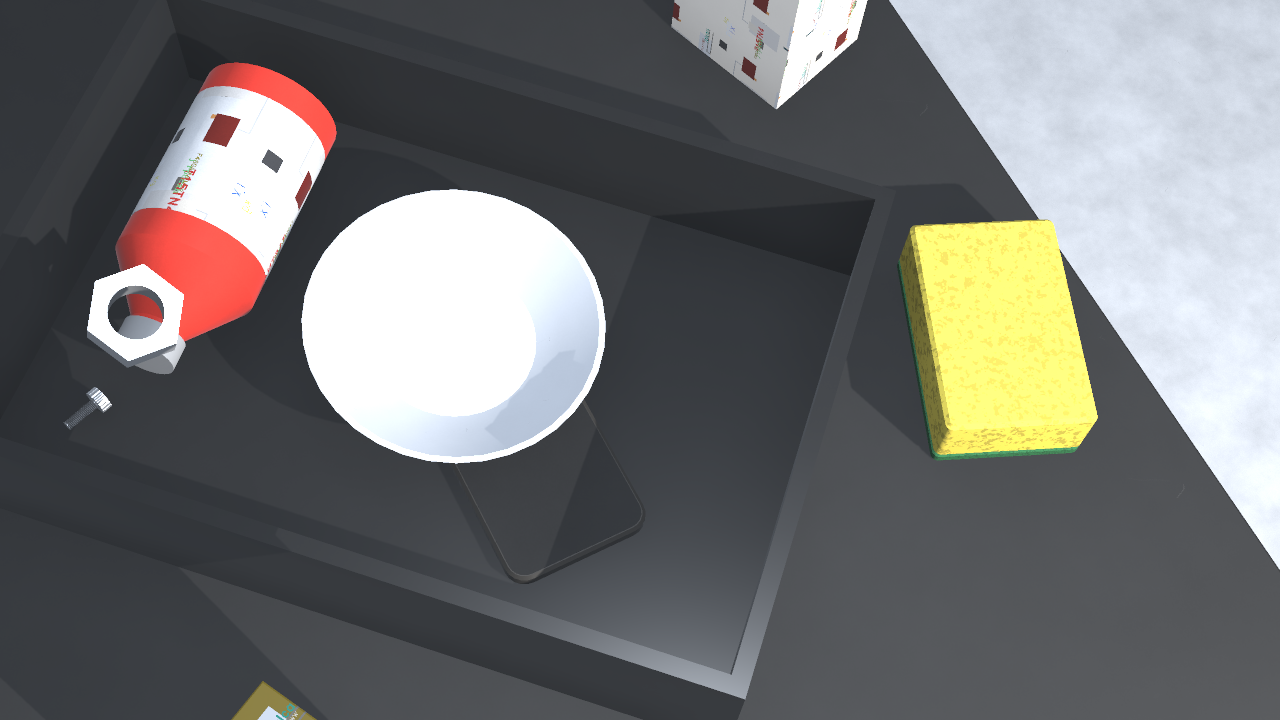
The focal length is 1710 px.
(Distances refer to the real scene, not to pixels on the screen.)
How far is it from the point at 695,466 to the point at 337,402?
0.564 feet

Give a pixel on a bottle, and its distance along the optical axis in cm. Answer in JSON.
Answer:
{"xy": [224, 200], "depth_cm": 79.7}

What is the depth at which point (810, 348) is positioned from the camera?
2.800ft

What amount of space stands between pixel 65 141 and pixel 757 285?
341mm

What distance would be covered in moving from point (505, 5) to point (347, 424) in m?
0.267

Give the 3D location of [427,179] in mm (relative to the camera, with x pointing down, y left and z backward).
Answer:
(-93, 110, -887)

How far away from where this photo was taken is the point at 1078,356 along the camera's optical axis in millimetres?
820

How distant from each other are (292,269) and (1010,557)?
379 mm

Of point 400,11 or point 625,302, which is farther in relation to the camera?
point 400,11

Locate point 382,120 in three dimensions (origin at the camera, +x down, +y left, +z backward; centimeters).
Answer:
(-12.4, 13.3, -88.5)

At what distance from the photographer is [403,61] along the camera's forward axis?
834 millimetres

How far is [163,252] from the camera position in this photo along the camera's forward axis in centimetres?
78.4

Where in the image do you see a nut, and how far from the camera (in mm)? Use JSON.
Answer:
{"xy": [135, 285], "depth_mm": 763}

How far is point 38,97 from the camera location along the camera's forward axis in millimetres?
901

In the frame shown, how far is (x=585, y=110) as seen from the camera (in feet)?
2.706

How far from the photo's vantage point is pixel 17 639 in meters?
0.767

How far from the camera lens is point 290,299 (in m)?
0.850

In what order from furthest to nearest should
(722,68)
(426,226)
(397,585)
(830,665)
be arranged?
(722,68) → (426,226) → (830,665) → (397,585)

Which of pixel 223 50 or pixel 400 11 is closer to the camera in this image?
pixel 223 50
